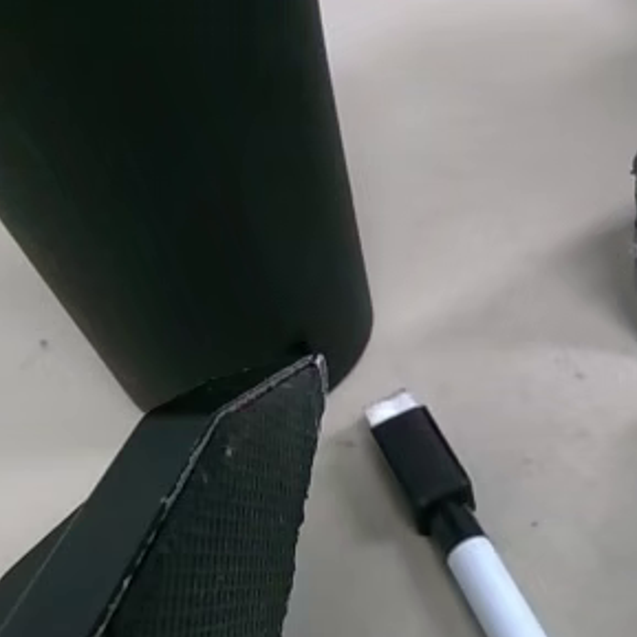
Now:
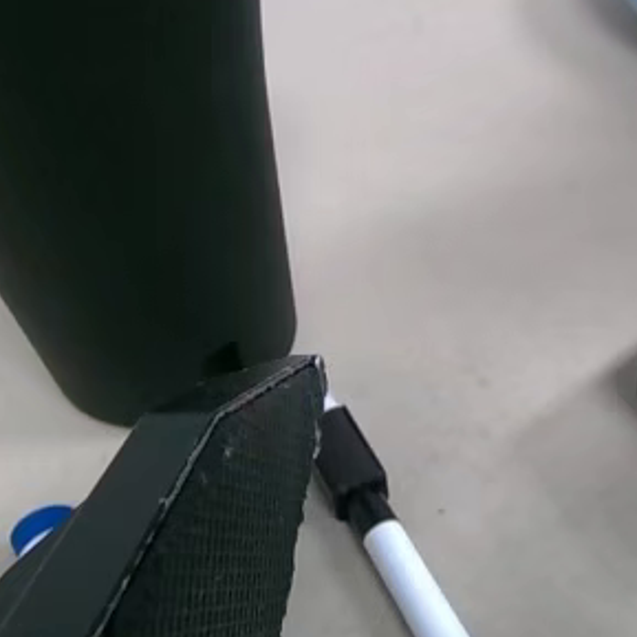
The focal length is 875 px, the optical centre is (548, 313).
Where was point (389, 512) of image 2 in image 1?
[475, 526]
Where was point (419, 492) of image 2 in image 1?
[510, 503]
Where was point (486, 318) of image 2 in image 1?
[580, 304]
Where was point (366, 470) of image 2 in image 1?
[449, 479]
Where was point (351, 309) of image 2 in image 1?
[433, 298]
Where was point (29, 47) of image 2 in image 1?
[42, 4]
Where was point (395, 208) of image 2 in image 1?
[479, 187]
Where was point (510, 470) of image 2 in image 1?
[612, 475]
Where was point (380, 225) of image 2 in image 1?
[462, 206]
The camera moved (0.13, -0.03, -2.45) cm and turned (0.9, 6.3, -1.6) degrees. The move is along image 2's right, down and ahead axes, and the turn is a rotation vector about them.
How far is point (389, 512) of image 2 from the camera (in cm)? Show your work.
Same point in image 1: (475, 526)
Lens distortion: small
With the camera's turn undone = (475, 526) rotated by (-0.9, -6.3, 1.6) degrees = (370, 541)
Disparity in y = 541 - 512 = 29 px
Pixels from centre = 541 - 313 = 228 px
Depth = (focal length * move down - pixels from centre * move ahead) / disparity = (875 * (-0.03) - 228 * (-2.45)) / 29 = (-26.25 - (-558.6)) / 29 = 532.35 / 29 = 18.4 cm
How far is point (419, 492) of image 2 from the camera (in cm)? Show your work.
Same point in image 1: (510, 503)
Lens distortion: small
With the camera's turn undone = (510, 503) rotated by (-0.9, -6.3, 1.6) degrees = (407, 517)
Disparity in y = 517 - 492 = 25 px
Pixels from centre = 517 - 313 = 204 px
Depth = (focal length * move down - pixels from centre * move ahead) / disparity = (875 * (-0.03) - 204 * (-2.45)) / 25 = (-26.25 - (-499.8)) / 25 = 473.55 / 25 = 18.9 cm
